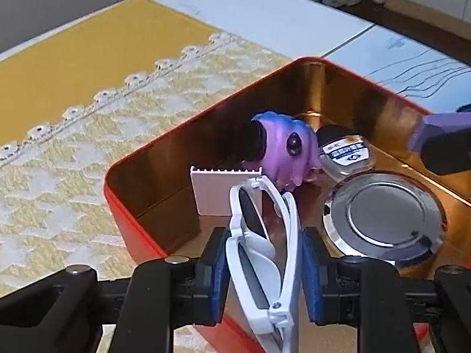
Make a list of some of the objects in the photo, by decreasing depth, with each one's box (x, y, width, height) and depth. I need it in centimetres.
black cap: [235, 120, 32, 42], 29.2 cm
purple octopus toy: [237, 111, 85, 80], 27.3 cm
small round container: [322, 171, 124, 106], 25.4 cm

